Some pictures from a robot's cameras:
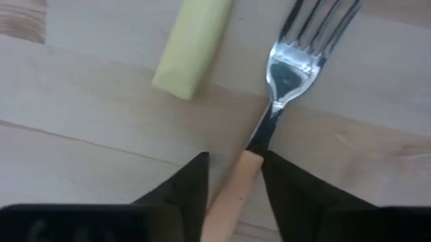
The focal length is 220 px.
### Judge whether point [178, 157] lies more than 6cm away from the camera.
yes

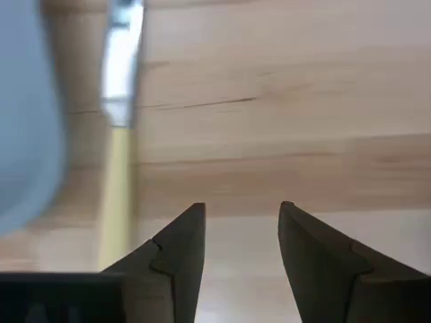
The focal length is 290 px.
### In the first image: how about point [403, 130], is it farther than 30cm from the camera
no

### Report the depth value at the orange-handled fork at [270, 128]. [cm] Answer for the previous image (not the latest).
around 10.5cm

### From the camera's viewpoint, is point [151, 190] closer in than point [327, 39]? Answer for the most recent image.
no

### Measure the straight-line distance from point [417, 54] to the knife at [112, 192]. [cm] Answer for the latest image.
around 18.1cm

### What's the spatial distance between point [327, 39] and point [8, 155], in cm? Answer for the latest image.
around 18.8cm

